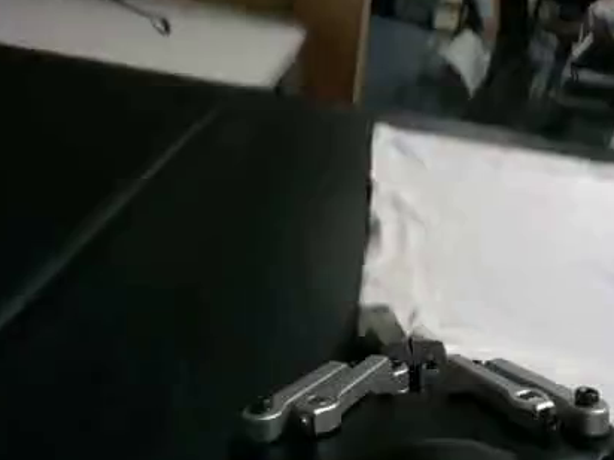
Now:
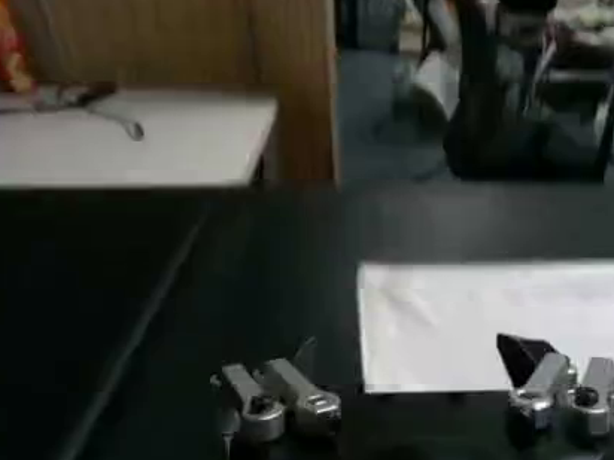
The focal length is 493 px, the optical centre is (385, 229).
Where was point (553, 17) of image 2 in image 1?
[595, 8]
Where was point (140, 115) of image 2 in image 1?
[169, 14]
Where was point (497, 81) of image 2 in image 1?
[527, 62]
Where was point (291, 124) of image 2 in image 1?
[317, 57]
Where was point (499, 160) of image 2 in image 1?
hidden
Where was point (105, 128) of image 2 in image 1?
[133, 19]
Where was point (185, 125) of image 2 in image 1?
[213, 32]
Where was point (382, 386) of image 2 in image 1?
[370, 264]
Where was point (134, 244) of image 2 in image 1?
[148, 114]
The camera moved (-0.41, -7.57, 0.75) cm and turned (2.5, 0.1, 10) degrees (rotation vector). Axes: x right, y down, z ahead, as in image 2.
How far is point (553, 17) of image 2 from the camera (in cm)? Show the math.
Match in image 1: (595, 8)
Lens distortion: small
Corrected for the turn = (595, 8) rotated by (-2.5, -0.1, -10) degrees = (551, 1)
Disparity in y = 1 - 17 = -16 px
Pixels from centre = 1 - 229 = -228 px
Depth = (focal length × move down - pixels from centre × move ahead) / disparity = (493 × (-7.57) - (-228) × 0.75) / (-16) = (-3732.01 - (-171)) / (-16) = -3561.01 / (-16) = 222.6 cm
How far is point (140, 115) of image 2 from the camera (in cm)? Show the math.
Match in image 1: (169, 14)
Lens distortion: small
Corrected for the turn = (169, 14) rotated by (-2.5, -0.1, -10) degrees = (140, 79)
Disparity in y = 79 - 115 = -36 px
Pixels from centre = 79 - 229 = -150 px
Depth = (focal length × move down - pixels from centre × move ahead) / disparity = (493 × (-7.57) - (-150) × 0.75) / (-36) = (-3732.01 - (-112.5)) / (-36) = -3619.51 / (-36) = 100.5 cm
